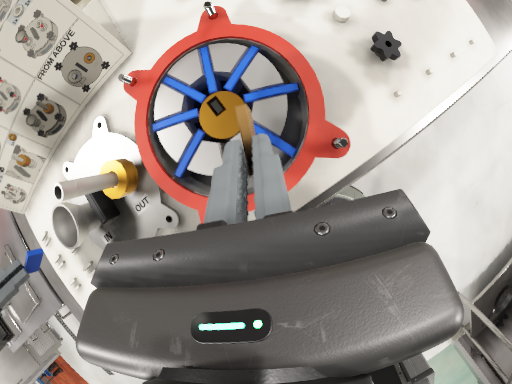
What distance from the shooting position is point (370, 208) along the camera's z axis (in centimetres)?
6.0

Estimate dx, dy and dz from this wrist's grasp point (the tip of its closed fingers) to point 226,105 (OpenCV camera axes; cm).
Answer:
(-2.2, -4.9, 4.2)

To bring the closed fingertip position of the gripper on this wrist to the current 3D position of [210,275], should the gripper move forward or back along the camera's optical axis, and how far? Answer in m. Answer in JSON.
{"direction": "back", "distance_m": 0.093}

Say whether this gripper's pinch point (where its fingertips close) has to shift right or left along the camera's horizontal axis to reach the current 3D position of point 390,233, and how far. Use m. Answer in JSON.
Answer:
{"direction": "right", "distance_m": 0.040}

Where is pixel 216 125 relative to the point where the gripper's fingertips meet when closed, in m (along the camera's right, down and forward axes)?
(-0.031, -0.031, 0.046)

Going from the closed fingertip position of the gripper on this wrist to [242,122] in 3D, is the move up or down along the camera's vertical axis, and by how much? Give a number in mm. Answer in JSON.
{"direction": "up", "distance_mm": 18}

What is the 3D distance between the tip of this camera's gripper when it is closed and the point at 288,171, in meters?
0.054

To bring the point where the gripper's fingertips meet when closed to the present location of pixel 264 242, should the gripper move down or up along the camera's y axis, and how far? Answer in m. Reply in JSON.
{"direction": "down", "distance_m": 0.042}

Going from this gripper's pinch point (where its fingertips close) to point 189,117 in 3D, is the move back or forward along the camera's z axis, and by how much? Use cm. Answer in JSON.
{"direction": "forward", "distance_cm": 4.6}

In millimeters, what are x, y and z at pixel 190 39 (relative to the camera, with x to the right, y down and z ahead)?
(-62, -145, 176)

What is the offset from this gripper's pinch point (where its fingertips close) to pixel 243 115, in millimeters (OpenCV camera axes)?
(-4, -23, -4)

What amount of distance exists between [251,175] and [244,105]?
48 mm

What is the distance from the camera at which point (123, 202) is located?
272 millimetres

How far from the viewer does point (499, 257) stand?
105.9 centimetres

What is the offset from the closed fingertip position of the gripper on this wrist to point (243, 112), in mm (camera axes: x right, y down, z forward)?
(-4, -25, -4)

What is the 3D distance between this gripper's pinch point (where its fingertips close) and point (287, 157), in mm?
87

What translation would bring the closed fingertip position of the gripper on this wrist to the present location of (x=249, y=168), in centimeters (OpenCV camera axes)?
(0.0, 1.2, 0.3)

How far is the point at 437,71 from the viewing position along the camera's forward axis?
8.21 inches

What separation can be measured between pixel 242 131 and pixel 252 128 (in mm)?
11
